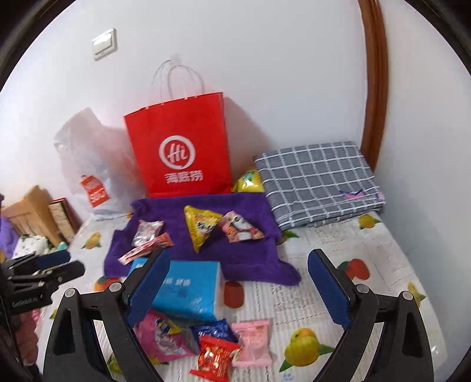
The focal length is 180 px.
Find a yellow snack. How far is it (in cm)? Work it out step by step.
Location: (202, 222)
Edges: (185, 218), (209, 234)
Size in pixels = sqrt((209 - 185)^2 + (234 - 218)^2) = 29 px
Actual size ≈ 5.5 cm
Distance from the camera = focal length * actual size / size in pixels = 180 * 5.5 / 29 = 34.1 cm
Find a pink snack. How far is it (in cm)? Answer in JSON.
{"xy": [252, 334], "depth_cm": 20.3}
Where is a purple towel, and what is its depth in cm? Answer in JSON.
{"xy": [254, 266], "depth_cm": 27.9}
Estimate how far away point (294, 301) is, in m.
0.251
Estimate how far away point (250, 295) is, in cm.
26.9
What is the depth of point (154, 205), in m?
0.452
